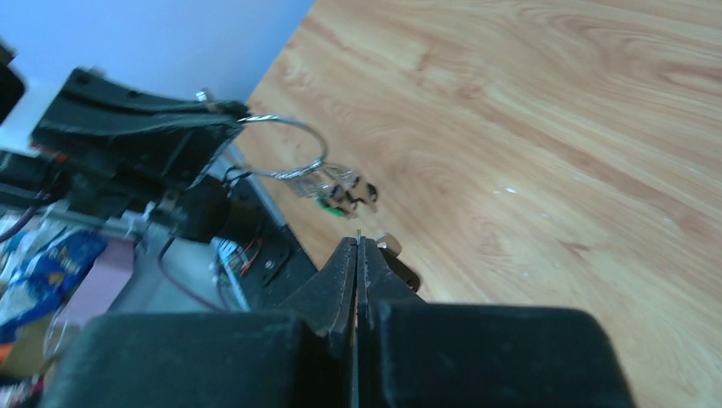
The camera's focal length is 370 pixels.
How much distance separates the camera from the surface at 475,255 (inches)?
The depth is 13.5 in.

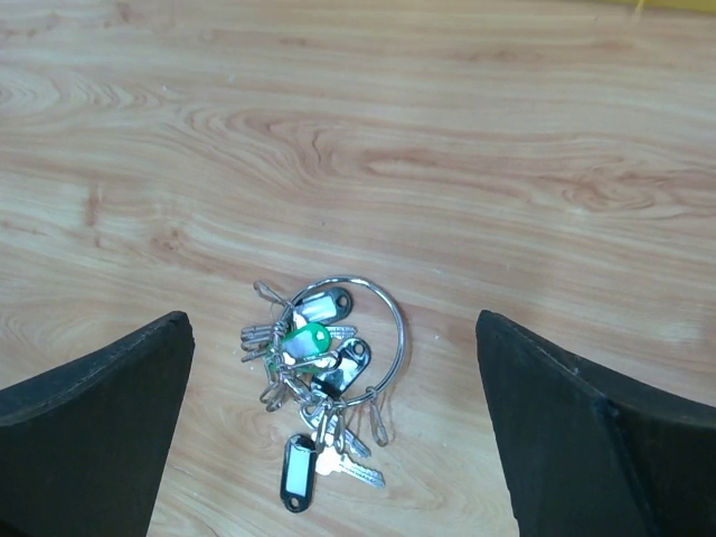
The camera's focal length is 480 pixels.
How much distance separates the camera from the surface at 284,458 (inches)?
The depth is 12.2 in.

